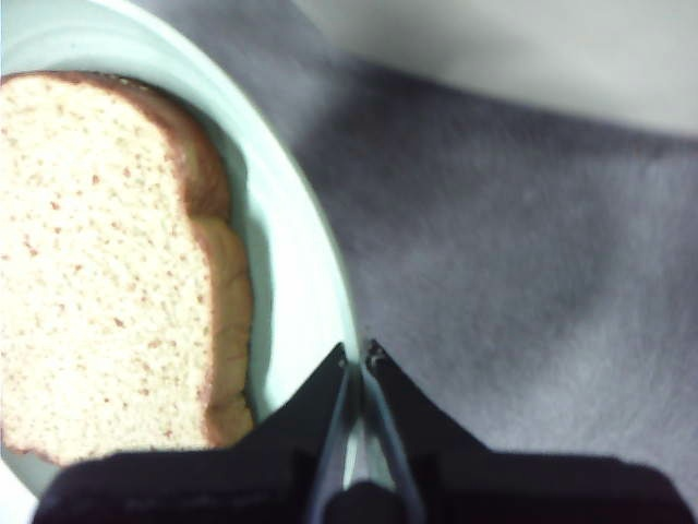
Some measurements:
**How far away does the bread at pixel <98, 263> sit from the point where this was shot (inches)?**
5.9 in

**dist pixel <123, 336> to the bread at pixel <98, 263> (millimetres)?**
24 mm

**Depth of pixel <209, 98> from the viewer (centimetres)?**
14.3 cm

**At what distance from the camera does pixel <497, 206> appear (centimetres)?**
24.5 cm

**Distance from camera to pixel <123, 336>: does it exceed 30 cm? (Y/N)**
N

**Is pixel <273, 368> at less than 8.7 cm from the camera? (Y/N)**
N

